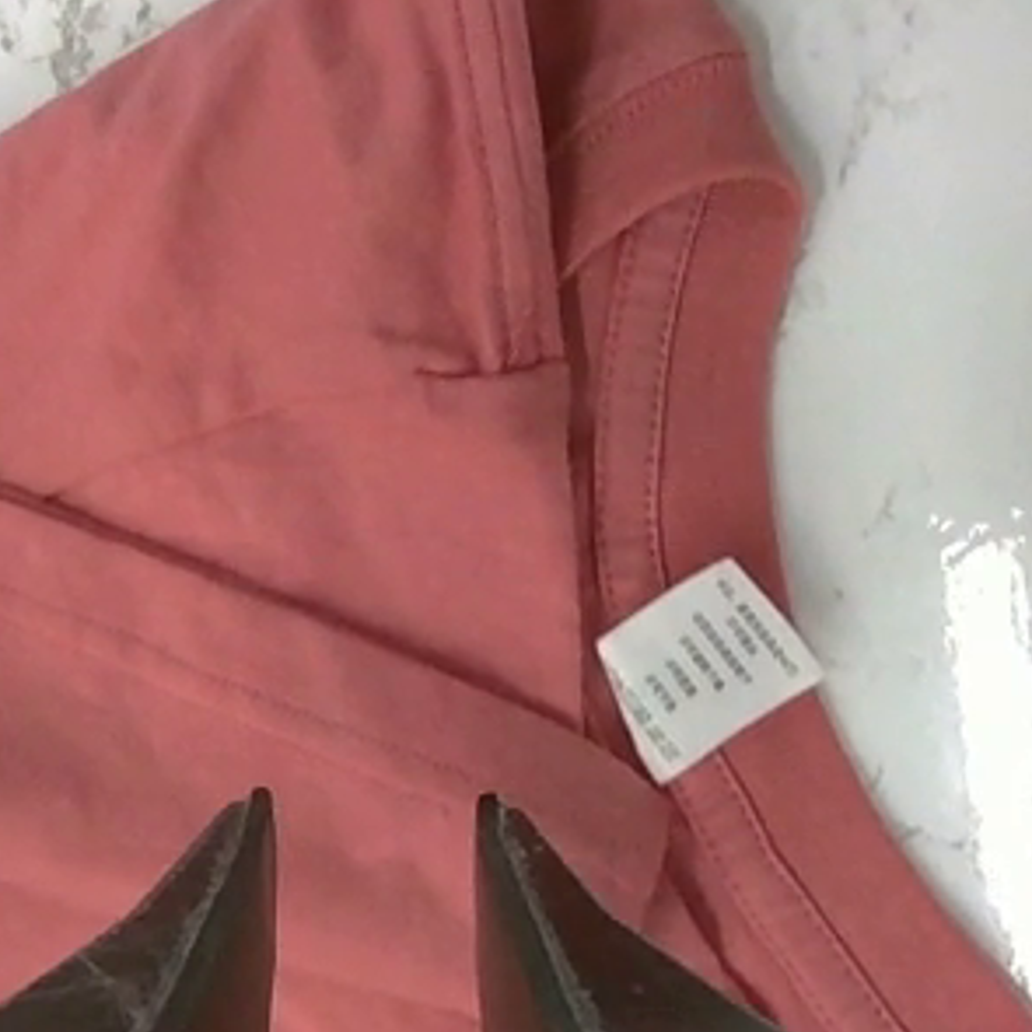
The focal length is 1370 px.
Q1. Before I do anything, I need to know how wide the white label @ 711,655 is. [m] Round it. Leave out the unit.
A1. 0.03

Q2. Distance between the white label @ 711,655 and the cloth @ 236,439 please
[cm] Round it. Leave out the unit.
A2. 9

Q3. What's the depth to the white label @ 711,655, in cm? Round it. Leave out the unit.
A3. 23

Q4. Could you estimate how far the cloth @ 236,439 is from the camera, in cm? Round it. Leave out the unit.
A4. 24

